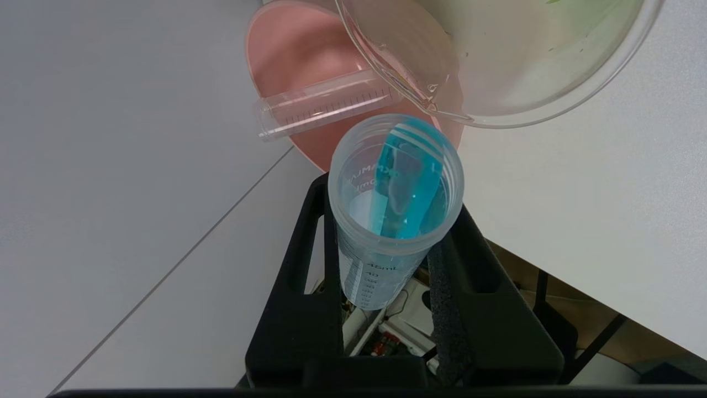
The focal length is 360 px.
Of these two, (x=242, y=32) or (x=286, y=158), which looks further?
(x=286, y=158)

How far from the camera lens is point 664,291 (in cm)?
26.7

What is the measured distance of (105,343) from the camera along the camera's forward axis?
343mm

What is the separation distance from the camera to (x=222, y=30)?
285 millimetres

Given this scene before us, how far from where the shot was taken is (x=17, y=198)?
0.734ft

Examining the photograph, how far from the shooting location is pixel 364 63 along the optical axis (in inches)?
10.25

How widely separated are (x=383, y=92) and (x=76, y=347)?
1.139 ft

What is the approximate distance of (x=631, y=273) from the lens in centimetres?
27.5

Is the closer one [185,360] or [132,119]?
[132,119]

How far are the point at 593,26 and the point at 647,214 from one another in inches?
5.18

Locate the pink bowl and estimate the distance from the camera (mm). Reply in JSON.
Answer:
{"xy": [288, 55], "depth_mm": 249}

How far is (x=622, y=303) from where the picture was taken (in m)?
0.307

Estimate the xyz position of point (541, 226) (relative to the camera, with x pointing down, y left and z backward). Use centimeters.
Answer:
(2.6, -16.3, -30.1)

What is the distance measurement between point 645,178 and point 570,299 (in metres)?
1.690

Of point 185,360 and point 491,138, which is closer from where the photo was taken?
point 491,138

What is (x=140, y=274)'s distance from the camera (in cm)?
33.9

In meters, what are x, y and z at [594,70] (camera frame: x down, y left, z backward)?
(-0.066, -0.128, -0.185)

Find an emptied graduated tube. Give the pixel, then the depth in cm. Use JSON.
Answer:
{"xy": [326, 107], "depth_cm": 24.7}
